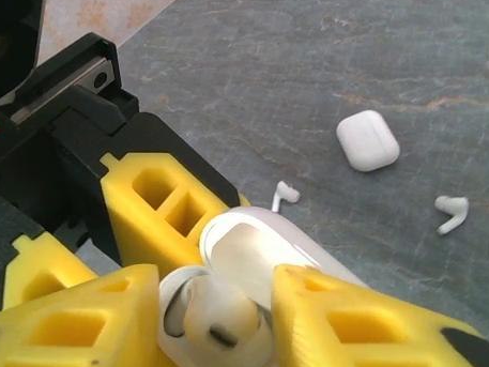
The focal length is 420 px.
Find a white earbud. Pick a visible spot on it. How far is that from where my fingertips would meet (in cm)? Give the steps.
Where the fingertips would meet: at (216, 283), depth ≈ 9.3 cm
White earbud: at (457, 207), depth ≈ 31.9 cm
Ahead = object depth - fingertip depth = 31.9 - 9.3 = 22.6 cm
Right of the fingertips ≈ 18.6 cm
Down from the fingertips ≈ 2.7 cm
Total distance = √(ahead² + right² + down²) = √(22.6² + 18.6² + 2.7²) = 29.4 cm
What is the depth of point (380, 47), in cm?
46.5
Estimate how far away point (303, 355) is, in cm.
6.6
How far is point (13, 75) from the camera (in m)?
0.092
